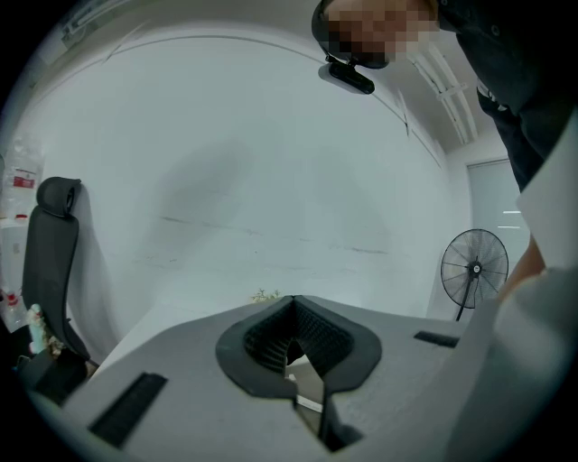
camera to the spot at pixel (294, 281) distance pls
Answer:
In camera coordinates, the spot at pixel (294, 281) has a depth of 0.50 meters.
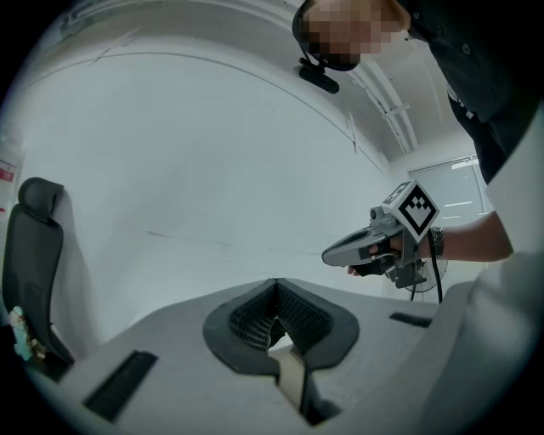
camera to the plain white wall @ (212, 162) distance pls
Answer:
In camera coordinates, the plain white wall @ (212, 162) has a depth of 0.49 meters.
